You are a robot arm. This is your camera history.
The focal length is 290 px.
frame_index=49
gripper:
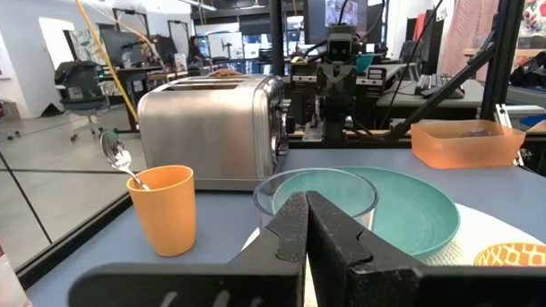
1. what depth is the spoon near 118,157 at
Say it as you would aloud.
Thirty-six centimetres.
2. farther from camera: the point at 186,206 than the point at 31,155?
No.
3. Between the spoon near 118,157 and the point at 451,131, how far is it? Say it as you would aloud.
Sixty-nine centimetres.
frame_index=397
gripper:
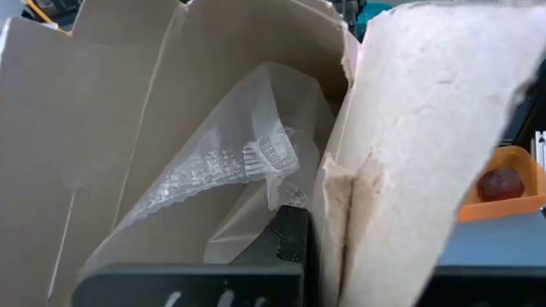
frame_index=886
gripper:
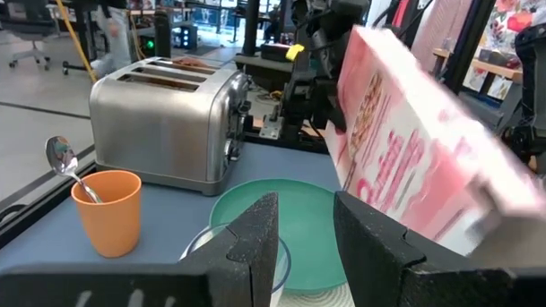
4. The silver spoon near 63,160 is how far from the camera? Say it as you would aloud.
Thirty-six centimetres.
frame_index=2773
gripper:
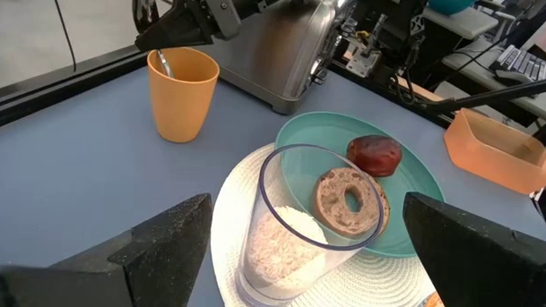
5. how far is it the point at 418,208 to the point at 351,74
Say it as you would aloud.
Sixty-four centimetres.
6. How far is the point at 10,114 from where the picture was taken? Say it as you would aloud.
Thirty-four centimetres.
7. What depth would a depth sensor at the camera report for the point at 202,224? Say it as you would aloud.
Ten centimetres.
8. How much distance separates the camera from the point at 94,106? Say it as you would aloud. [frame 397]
Sixteen centimetres.
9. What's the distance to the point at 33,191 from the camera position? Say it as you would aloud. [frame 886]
One hundred eighty-five centimetres.
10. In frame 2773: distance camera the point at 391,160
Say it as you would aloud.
Forty centimetres.
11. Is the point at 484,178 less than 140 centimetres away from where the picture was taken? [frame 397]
Yes.
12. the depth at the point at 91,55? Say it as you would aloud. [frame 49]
Four hundred ninety-one centimetres.
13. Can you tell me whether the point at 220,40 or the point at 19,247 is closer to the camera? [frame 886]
The point at 19,247.
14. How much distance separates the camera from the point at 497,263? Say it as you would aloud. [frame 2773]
Six centimetres.
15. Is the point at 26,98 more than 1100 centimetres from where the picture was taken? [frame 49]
No.
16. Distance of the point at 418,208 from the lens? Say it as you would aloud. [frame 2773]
Nine centimetres.
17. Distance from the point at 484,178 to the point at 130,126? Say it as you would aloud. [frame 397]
Sixty-five centimetres.
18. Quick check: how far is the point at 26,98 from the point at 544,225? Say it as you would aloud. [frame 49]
Six hundred sixty-nine centimetres.
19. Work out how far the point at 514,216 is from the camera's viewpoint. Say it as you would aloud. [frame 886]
Seventeen centimetres.
